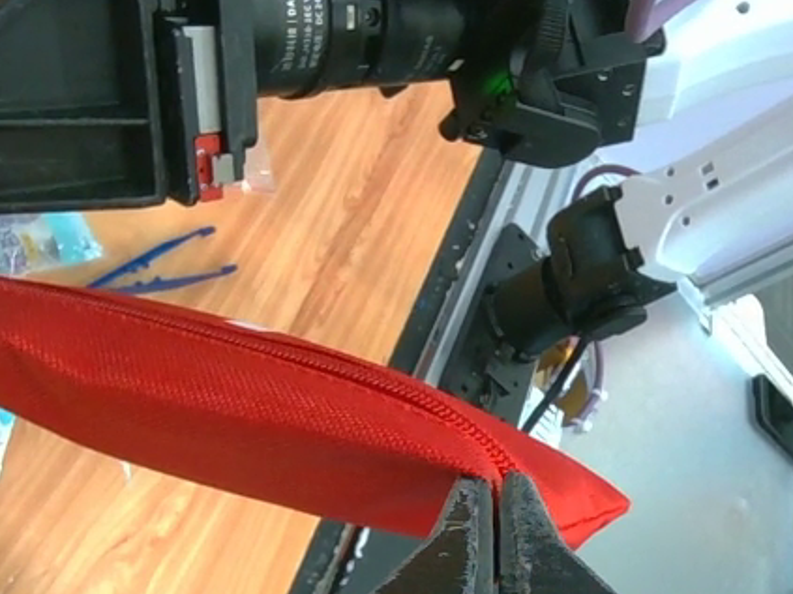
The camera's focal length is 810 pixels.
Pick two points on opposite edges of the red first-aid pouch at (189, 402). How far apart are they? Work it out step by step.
Actual size ≈ 3.4 cm
Opposite edges: (171, 474), (212, 318)
Size in pixels = √((212 - 171)² + (474 - 318)²) = 161 px
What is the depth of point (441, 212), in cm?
63.6
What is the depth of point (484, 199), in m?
0.688
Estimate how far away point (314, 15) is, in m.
0.244
